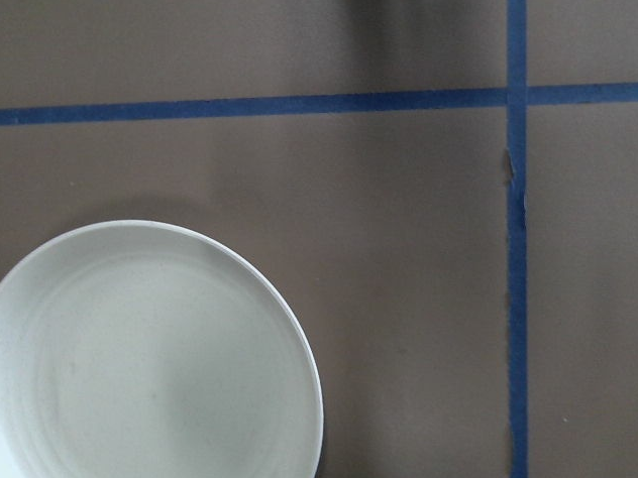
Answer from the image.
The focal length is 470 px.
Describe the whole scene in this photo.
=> A round, pale dish sits at the lower left on a flat brownish-grey surface, partly cut off by the edge of the photo. Blue strips that look like tape cross the surface, one running roughly side to side and another running up and down on the right. The rest of the surface is mostly bare, with a dark shadow near the top.
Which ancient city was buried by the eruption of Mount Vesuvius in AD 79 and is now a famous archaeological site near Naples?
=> The city was Pompeii.
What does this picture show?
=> It shows a pale round dish on a brownish-grey surface marked with blue strips.
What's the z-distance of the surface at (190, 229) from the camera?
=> 27.1 centimetres
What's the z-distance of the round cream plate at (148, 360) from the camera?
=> 27.1 centimetres
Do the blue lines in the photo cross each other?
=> Yes, they cross toward the upper right.
